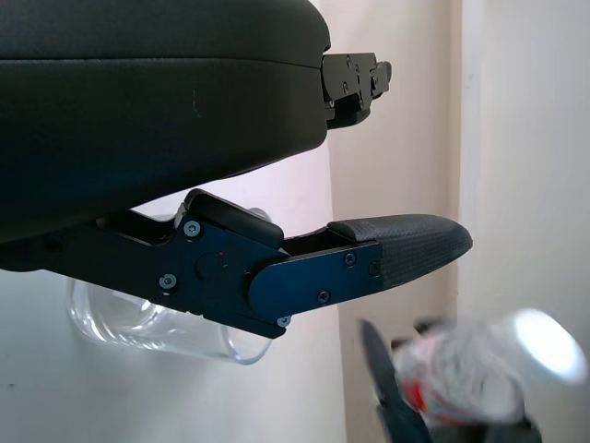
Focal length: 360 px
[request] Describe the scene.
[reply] A black robot gripper fills much of the view, in front of a pale surface with a clear container on it. At the lower right, a blurry red and white object appears next to some dark, blurry parts. The background is plain and pale.
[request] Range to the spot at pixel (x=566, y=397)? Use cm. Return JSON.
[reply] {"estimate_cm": 83.4}
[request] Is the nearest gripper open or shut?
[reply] Open.
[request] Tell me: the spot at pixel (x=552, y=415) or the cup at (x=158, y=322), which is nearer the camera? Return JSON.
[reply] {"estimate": "cup at (x=158, y=322)"}
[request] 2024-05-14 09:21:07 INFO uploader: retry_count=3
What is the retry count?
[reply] 3
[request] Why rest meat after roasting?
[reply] Resting helps the meat keep its juices when it is cut.
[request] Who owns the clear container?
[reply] Can't tell from the photo.
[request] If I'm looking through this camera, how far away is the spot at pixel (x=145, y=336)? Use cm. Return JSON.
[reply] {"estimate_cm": 19.5}
